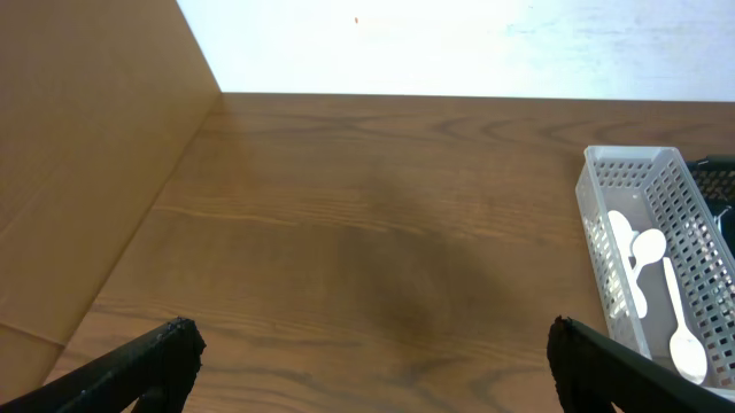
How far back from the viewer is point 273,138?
0.775 metres

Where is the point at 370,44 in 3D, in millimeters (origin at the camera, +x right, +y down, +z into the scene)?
(1, -316, 721)

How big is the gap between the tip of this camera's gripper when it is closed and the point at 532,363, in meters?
0.461

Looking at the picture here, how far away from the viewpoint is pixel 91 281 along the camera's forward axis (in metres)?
0.594

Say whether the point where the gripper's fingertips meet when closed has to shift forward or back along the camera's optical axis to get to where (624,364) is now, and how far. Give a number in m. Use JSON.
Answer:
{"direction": "back", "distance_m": 0.027}

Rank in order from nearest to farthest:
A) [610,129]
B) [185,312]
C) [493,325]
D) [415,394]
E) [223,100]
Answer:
1. [415,394]
2. [493,325]
3. [185,312]
4. [610,129]
5. [223,100]

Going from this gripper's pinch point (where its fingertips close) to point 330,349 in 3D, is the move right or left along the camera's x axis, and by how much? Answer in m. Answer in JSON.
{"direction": "left", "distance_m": 0.053}

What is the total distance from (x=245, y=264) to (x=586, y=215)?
0.540m

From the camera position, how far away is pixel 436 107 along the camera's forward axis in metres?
0.776

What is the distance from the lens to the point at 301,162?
0.725 m

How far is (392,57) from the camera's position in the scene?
0.737 metres

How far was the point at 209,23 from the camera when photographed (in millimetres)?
734

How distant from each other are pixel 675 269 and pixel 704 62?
1.321 feet

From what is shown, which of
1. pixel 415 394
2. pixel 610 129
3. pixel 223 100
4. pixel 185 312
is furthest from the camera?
pixel 223 100

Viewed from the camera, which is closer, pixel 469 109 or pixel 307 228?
pixel 307 228

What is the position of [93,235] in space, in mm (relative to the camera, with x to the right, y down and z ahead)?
(-442, 46, 591)

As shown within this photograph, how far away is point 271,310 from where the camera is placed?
0.552 meters

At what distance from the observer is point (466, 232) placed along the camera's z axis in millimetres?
594

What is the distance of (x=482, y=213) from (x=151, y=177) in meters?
0.606

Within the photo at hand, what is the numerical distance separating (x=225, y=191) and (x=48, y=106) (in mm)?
280

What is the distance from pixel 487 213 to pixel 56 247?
65.3 cm

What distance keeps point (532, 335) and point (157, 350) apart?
0.508 meters

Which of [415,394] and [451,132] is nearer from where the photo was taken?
[415,394]

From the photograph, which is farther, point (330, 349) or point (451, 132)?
point (451, 132)

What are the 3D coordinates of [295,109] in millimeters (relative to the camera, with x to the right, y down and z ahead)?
(-163, -215, 823)

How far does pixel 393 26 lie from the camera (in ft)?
2.251

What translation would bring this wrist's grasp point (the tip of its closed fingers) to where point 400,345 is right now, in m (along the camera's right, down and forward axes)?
(0.042, 0.154, 0.407)
